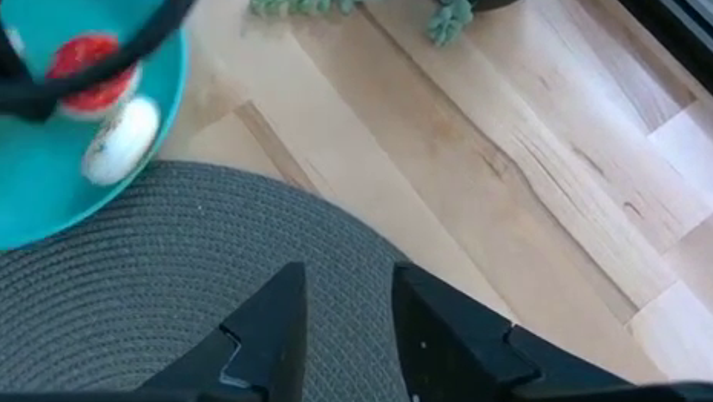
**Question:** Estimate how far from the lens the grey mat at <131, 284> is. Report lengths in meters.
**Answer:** 0.249 meters.

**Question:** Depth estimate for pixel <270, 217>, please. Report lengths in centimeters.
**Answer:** 26.7 centimeters.

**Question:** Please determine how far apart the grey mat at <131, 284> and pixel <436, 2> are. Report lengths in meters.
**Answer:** 0.245 meters.

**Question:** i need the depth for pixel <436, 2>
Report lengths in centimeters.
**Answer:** 31.7 centimeters.

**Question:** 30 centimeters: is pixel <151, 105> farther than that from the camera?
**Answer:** No.

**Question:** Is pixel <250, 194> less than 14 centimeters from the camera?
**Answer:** No.

